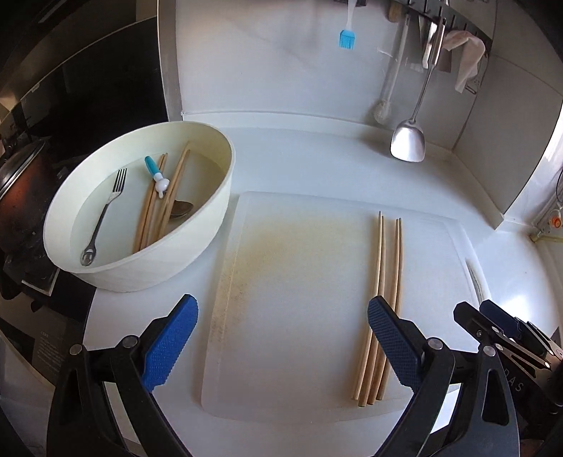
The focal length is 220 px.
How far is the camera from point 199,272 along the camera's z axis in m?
0.227

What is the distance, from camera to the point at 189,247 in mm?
201

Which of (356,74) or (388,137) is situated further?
(388,137)

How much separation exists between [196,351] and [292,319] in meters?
0.098

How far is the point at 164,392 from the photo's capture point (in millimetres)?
140

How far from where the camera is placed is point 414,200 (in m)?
0.347

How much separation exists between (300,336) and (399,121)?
1.725 feet

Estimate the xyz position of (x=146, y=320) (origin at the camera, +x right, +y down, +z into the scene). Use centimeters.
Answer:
(-14.3, 9.5, 18.4)

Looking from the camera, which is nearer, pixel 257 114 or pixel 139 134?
pixel 139 134

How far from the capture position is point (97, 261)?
19.6 centimetres

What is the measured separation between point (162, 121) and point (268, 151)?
9.43 inches

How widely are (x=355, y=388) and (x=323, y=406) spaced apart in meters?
0.033

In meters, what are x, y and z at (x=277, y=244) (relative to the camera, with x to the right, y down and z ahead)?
(-0.005, 0.018, 0.250)

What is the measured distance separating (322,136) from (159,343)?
0.490 m

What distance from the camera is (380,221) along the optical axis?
0.277 m

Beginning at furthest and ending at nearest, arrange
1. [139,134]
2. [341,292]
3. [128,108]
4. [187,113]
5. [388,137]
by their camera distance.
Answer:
[388,137], [187,113], [128,108], [139,134], [341,292]

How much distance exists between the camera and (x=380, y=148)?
46.7cm

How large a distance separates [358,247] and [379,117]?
1.185 feet

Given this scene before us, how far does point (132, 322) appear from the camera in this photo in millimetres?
180

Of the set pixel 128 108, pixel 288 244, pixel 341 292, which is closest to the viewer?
pixel 341 292

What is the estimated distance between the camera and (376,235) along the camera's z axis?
26.9cm

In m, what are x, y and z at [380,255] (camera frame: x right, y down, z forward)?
(0.120, 0.032, 0.245)

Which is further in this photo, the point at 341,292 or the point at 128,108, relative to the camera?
the point at 128,108
